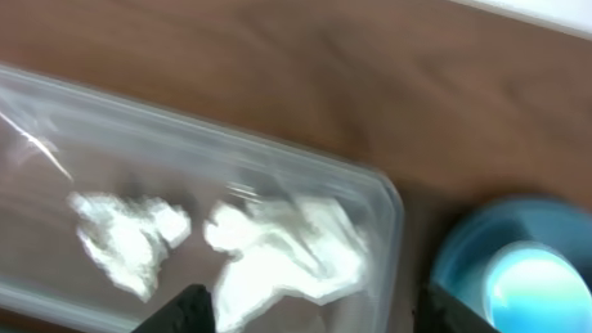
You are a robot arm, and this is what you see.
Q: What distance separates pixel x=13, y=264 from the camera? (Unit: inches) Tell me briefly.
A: From the viewpoint of this photo, pixel x=13, y=264 is 12.7 inches away.
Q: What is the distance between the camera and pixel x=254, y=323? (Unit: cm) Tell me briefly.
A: Relative to the camera, pixel x=254, y=323 sits at a depth of 32.5 centimeters.
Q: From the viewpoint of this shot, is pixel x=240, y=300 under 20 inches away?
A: yes
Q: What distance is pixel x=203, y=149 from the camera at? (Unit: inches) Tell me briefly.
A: In camera coordinates, pixel x=203, y=149 has a depth of 12.1 inches.
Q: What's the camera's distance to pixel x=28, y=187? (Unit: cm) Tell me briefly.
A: Pixel x=28, y=187 is at a depth of 34.5 centimeters.
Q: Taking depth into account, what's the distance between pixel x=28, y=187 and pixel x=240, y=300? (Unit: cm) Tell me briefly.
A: The 3D distance between pixel x=28, y=187 and pixel x=240, y=300 comes to 20.1 centimeters.
